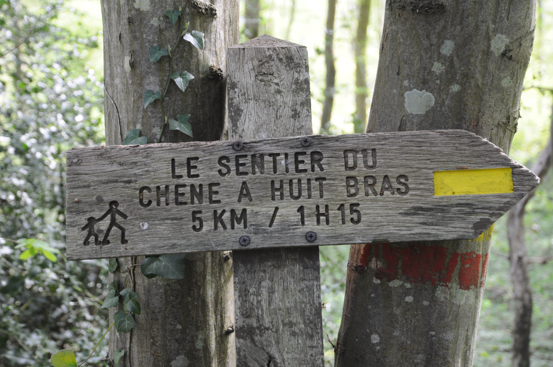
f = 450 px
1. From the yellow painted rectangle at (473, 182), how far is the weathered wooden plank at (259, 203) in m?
0.267
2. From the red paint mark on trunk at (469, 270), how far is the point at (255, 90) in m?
0.381
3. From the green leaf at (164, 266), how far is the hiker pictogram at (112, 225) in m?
0.104
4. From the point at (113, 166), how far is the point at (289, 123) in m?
0.228
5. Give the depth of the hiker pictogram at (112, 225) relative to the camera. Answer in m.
0.558
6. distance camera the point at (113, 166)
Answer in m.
0.560
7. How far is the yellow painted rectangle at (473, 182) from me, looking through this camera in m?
0.556
